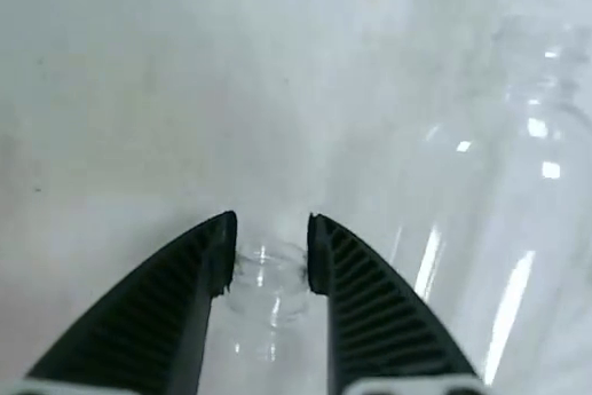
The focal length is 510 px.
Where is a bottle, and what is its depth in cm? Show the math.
Position in the image: (500, 203)
Endpoints: (417, 145), (591, 235)
Span in the image = √((591 − 417)² + (235 − 145)²) = 196 px
Physical span ≈ 5.9 cm
Distance from the camera = focal length × physical span ÷ span in the image = 510 × 5.9 ÷ 196 = 15.4 cm
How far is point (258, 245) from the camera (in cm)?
14.6
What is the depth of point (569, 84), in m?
0.144
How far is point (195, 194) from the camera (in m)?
0.142
